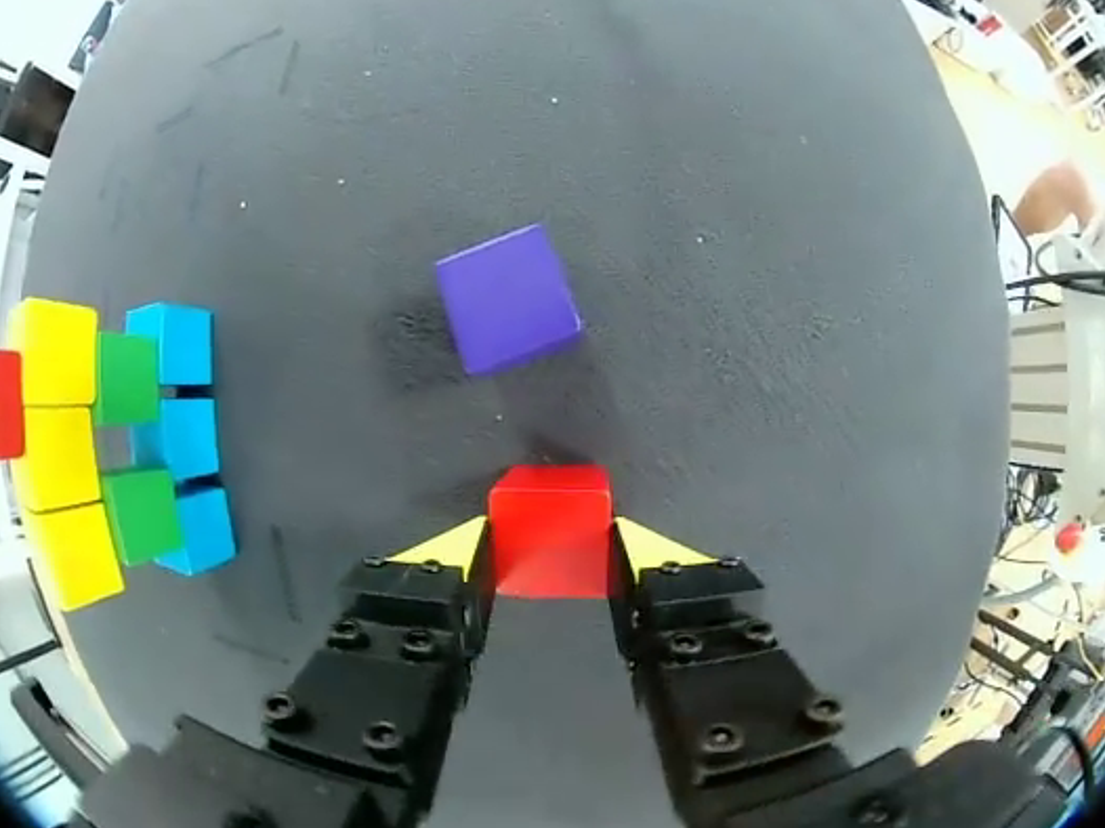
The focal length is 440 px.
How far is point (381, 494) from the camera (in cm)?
13.5
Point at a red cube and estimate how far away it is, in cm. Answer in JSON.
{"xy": [551, 520], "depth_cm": 10.2}
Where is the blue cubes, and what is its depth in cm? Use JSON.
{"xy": [185, 438], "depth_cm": 12.2}
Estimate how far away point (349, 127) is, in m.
0.14
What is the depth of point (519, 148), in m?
0.14
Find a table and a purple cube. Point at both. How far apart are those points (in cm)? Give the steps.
Table: at (740, 158), depth ≈ 13.5 cm
Purple cube: at (511, 297), depth ≈ 10.6 cm
Offset in the image plane ≈ 9.5 cm
Depth offset = 13.5 - 10.6 = 2.9 cm
Straight-line distance = √(offset in the image plane² + depth offset²) = √(9.5² + 2.9²) = 9.9 cm
